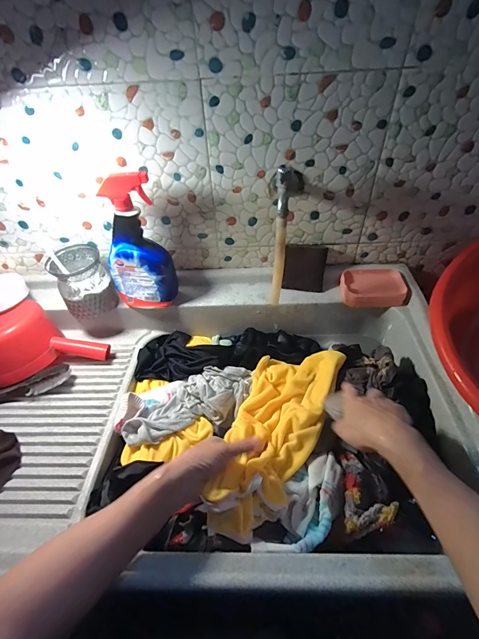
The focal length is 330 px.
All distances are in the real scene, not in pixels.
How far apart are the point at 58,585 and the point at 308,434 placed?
0.369 metres

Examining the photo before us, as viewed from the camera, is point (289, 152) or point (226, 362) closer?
point (289, 152)

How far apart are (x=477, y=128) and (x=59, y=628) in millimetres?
854

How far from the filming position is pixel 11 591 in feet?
1.000

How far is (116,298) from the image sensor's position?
0.721 meters

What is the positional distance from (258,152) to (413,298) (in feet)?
1.356

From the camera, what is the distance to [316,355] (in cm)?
66.0

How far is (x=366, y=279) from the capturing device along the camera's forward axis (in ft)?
2.308

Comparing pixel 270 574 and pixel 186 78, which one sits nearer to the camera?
pixel 270 574

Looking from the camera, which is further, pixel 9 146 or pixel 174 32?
pixel 9 146

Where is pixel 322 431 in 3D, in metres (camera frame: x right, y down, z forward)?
(0.140, 0.189, 0.552)

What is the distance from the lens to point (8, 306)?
673 mm

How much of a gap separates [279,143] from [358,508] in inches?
22.85

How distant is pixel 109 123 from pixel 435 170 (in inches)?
22.34

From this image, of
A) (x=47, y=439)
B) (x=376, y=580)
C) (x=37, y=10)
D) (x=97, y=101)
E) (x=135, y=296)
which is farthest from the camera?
(x=135, y=296)

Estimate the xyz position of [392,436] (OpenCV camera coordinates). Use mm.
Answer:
(174, 133, 371)

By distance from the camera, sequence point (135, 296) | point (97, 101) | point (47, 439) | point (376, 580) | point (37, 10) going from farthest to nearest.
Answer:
1. point (135, 296)
2. point (47, 439)
3. point (97, 101)
4. point (37, 10)
5. point (376, 580)

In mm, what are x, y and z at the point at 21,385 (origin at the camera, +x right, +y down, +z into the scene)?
(-415, 125, 623)

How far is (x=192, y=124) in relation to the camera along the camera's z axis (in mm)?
538

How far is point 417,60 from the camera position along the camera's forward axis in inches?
18.48

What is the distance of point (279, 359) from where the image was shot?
69.9 centimetres

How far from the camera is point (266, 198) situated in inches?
24.69

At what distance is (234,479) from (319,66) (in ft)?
1.975
